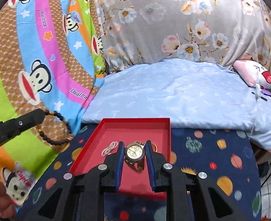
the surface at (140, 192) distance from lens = 0.212m
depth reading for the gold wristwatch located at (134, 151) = 0.113m
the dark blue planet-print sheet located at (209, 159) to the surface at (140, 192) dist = 0.200m
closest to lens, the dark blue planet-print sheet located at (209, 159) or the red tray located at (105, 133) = the dark blue planet-print sheet
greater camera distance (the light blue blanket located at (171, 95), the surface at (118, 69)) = the surface at (118, 69)
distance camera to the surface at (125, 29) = 0.868m
